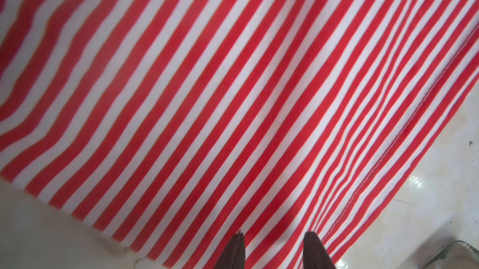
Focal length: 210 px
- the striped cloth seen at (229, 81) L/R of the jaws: Left
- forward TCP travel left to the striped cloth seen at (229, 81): 0.036 m
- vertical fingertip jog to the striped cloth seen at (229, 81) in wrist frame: 0.064 m up
